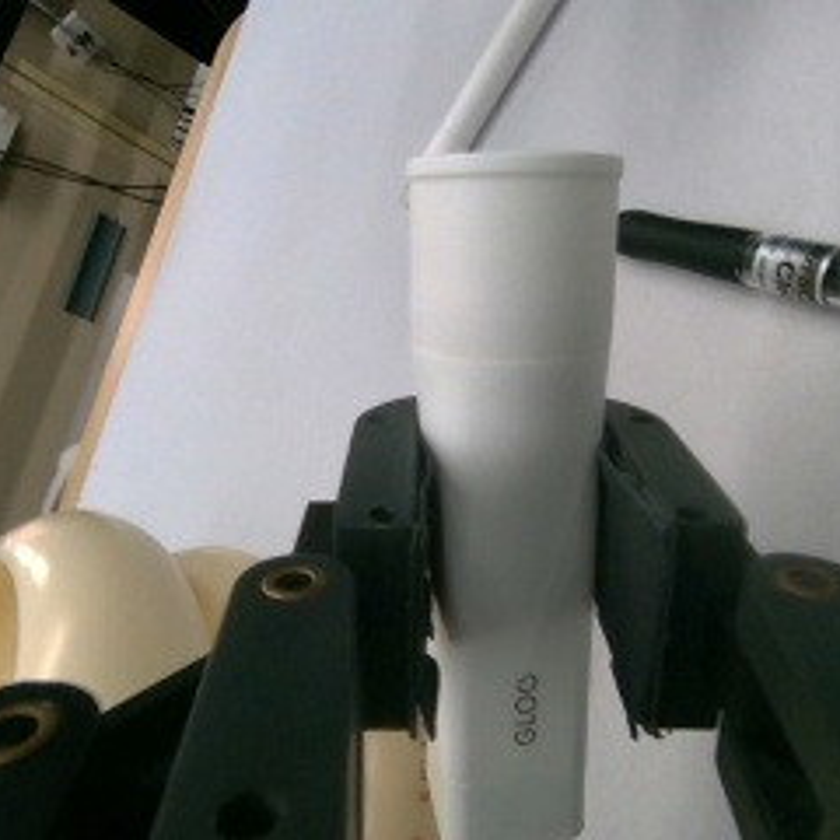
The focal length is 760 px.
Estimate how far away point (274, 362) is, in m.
0.31
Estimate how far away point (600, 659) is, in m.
0.16
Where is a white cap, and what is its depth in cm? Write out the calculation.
Pixel: (516, 260)
Endpoints: (514, 152), (514, 358)
Apparent size = 358 − 152 = 206 px
Real size ≈ 2.1 cm
Distance = focal length × real size / apparent size = 760 × 2.1 / 206 = 7.7 cm
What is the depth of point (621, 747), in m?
0.15
